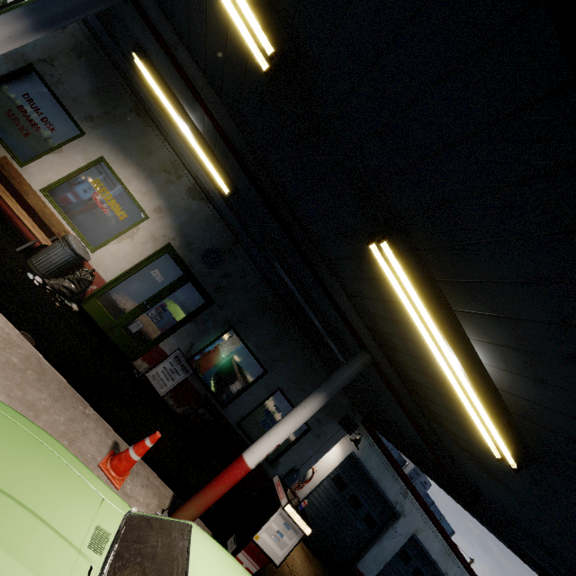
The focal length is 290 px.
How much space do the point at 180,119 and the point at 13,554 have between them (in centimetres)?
632

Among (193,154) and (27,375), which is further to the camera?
(193,154)

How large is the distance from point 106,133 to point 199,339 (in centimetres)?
551

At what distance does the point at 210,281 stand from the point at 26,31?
527 centimetres

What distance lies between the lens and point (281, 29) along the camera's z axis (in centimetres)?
214

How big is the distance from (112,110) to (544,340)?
29.6ft

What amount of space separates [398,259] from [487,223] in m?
0.86

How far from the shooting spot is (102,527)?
2.17 m

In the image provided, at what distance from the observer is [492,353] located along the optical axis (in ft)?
8.38

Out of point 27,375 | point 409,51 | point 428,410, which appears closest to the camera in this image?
point 409,51

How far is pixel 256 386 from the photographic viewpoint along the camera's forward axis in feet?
26.9

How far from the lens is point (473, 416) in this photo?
3133 mm

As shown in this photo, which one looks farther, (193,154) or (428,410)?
(193,154)

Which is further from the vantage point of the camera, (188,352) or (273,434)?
(188,352)

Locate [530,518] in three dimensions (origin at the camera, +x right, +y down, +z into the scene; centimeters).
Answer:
(346, 330, 411)

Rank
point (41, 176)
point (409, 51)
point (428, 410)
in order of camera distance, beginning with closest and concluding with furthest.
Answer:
point (409, 51) → point (428, 410) → point (41, 176)

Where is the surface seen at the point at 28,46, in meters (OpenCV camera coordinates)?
(-5.77, -5.37, 6.40)

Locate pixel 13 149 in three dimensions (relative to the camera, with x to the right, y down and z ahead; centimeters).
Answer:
(-614, -309, 645)

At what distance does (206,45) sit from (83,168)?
522 cm

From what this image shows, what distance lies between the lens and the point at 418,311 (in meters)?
2.91

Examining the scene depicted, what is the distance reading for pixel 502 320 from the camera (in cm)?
222

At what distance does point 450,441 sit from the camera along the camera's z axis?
484 cm

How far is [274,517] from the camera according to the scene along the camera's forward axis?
4.20 meters
